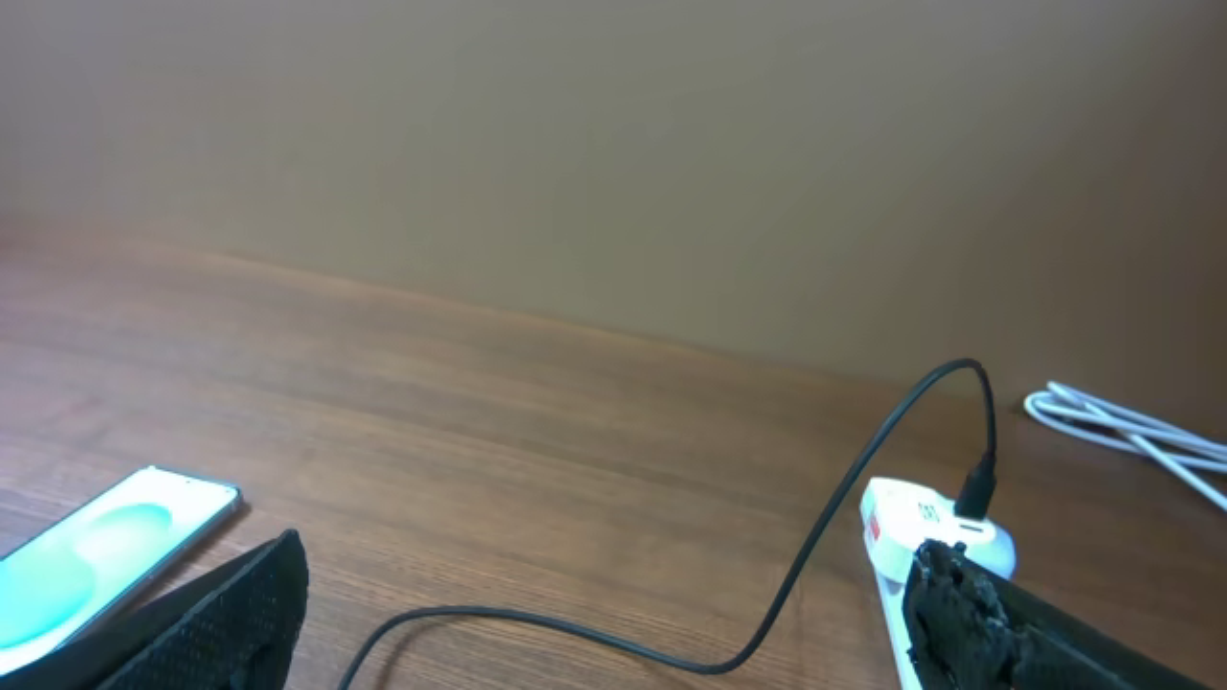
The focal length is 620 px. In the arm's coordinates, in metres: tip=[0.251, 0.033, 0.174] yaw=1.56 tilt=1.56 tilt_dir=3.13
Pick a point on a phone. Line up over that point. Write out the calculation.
Phone: at (96, 562)
Where the gripper would land: below the image
Offset right in the image ~ -0.227 m
Offset up in the image ~ 0.151 m
Image right, in the arm's axes = (cos(yaw), sin(yaw)) = (cos(1.56), sin(1.56)) = (0.011, 1.000)
Image up, in the arm's axes = (-sin(yaw), cos(yaw)) = (-1.000, 0.011)
Move = offset right * image right + offset up * image up = -0.227 * (0.011, 1.000) + 0.151 * (-1.000, 0.011) = (-0.153, -0.225) m
New position = tip + move = (0.251, 0.033) + (-0.153, -0.225) = (0.098, -0.192) m
Length of the move = sqrt((-0.153)**2 + (-0.225)**2) = 0.272 m
Lined up already (within 0.02 m)? 0.272 >= 0.02, so no
